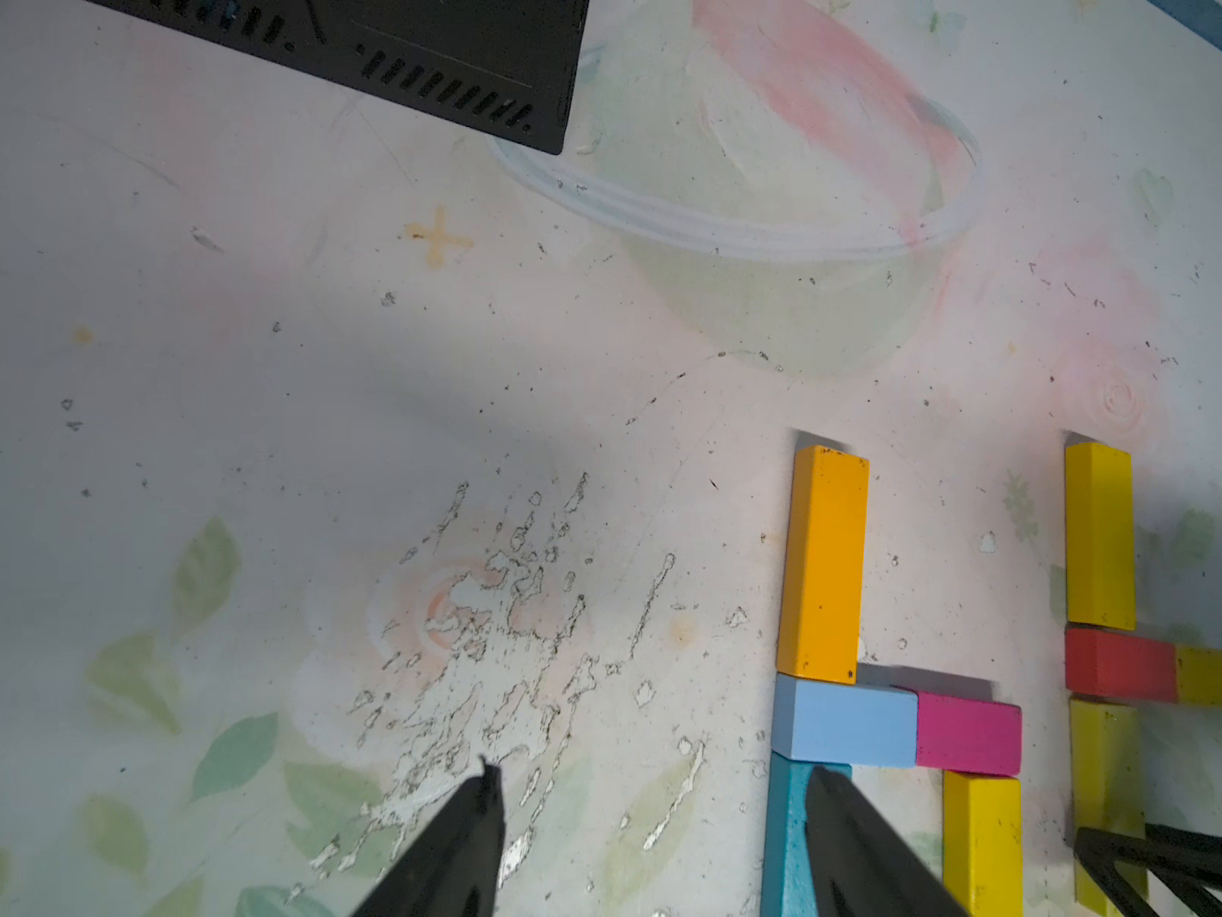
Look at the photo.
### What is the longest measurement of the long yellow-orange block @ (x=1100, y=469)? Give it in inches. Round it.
3

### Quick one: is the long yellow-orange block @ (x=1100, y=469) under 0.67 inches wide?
no

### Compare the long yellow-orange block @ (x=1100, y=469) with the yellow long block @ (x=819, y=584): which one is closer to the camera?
yellow long block

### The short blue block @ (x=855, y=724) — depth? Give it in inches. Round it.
8

